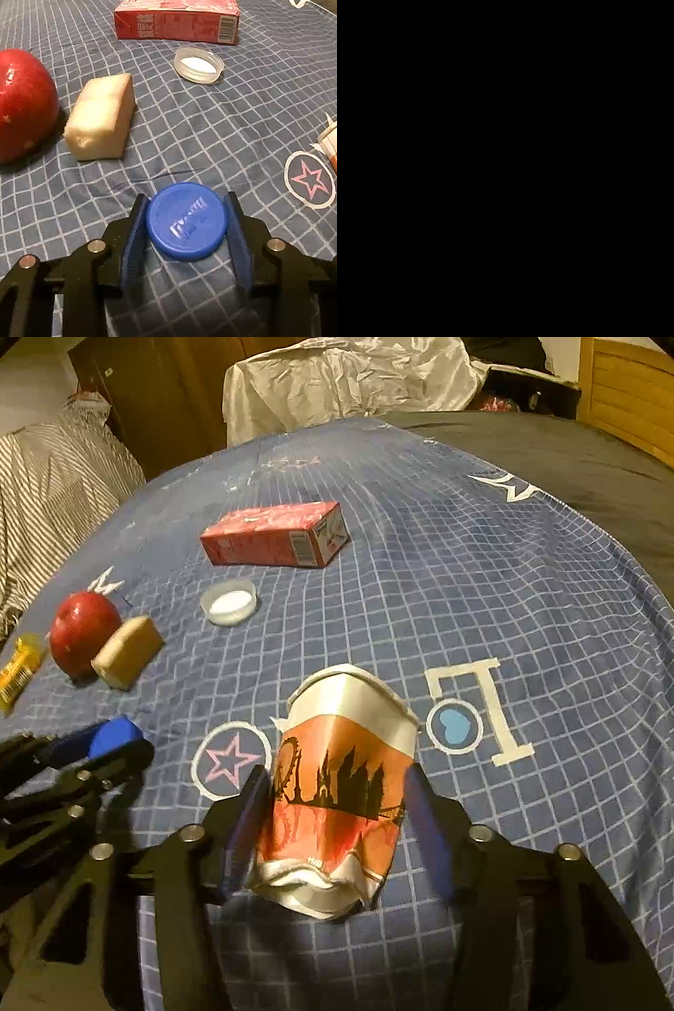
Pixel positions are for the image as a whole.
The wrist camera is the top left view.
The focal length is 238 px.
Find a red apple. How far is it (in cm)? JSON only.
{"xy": [7, 104], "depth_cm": 10.7}
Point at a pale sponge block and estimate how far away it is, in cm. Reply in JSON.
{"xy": [102, 121], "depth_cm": 11.8}
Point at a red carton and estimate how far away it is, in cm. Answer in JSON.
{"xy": [177, 18], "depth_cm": 20.2}
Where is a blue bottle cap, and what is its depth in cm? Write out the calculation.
Location: (185, 221)
Opposite edges: (147, 231), (225, 213)
Size in pixels = √((225 - 147)² + (231 - 213)²) = 80 px
True size ≈ 3.5 cm
Depth = focal length · true size / size in pixels = 238 · 3.5 / 80 = 10.4 cm
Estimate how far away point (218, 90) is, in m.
0.173
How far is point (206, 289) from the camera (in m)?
0.092
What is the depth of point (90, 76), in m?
0.180
